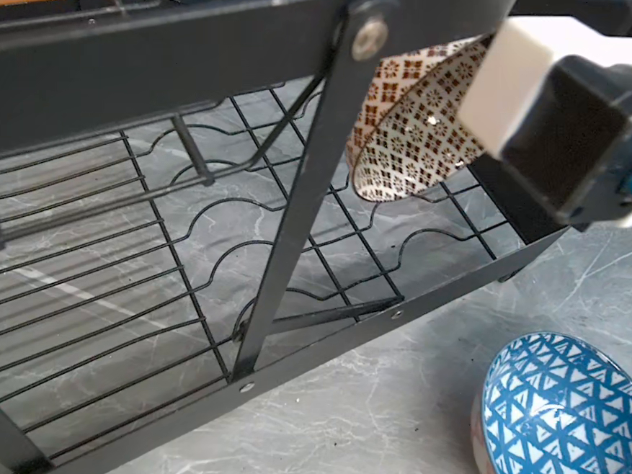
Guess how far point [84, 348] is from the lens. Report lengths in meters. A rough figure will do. 0.28 m
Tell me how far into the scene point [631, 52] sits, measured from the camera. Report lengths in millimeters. 124 mm
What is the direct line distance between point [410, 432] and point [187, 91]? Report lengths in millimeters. 279 mm
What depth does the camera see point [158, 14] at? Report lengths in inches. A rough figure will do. 3 in
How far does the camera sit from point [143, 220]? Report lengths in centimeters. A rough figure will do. 33 cm
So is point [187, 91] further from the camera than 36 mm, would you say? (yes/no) yes
